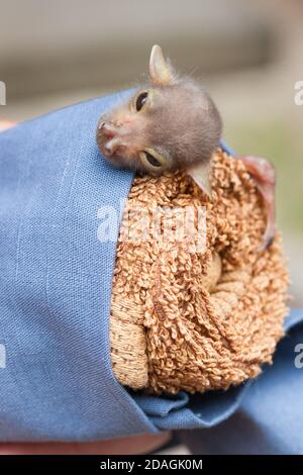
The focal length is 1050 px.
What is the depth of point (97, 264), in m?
0.348
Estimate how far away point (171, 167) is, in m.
0.357
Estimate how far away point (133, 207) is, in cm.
34.8
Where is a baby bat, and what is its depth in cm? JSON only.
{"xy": [174, 132], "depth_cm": 35.9}
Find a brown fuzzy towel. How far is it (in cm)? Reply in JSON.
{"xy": [197, 287], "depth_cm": 35.2}
